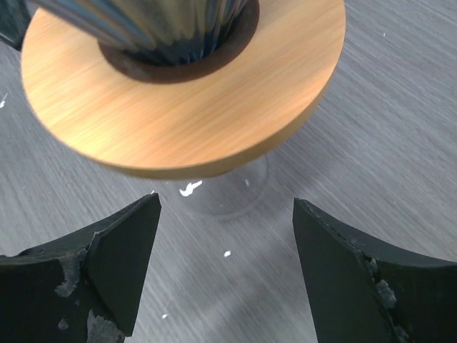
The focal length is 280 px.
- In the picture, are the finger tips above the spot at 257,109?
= no
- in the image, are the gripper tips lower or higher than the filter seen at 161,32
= lower
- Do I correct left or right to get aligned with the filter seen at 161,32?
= left
